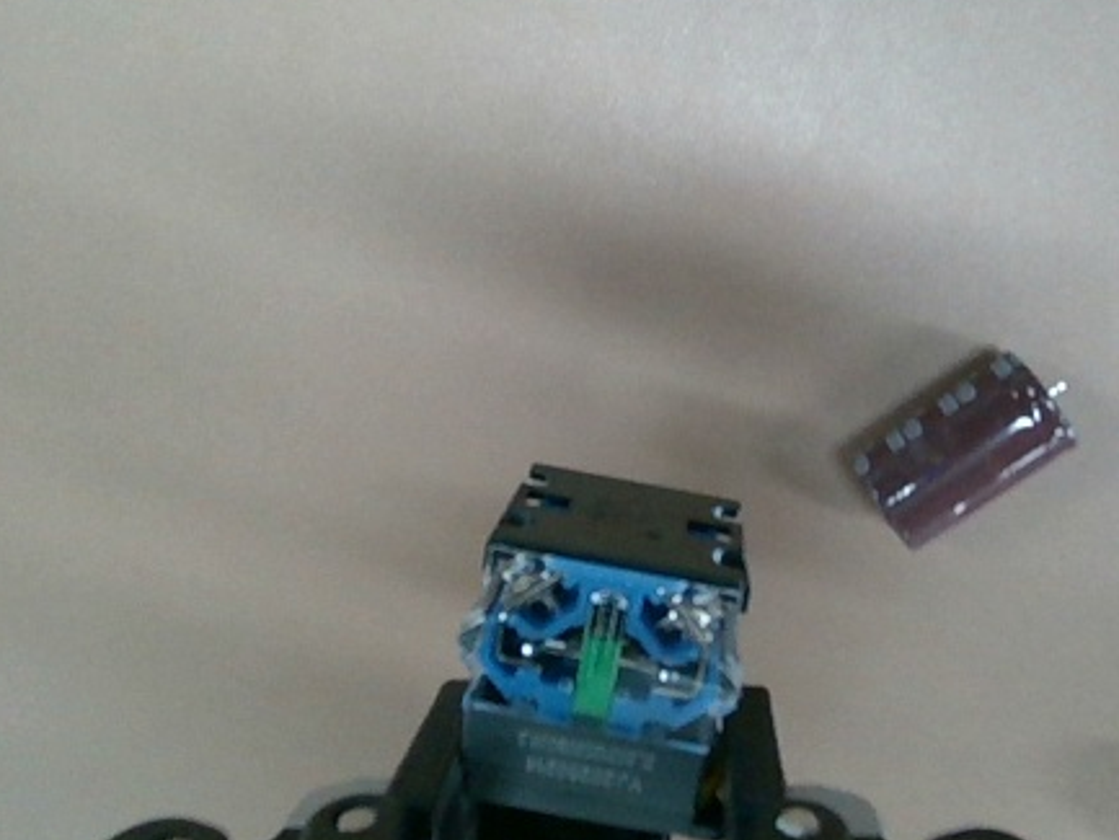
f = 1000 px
Operator: Where should a text box go to avoid covering the brown capacitor, left or right?
Robot: left
Operator: For someone looking through this camera's viewfinder, is the brown capacitor on their right or left?
Robot: right
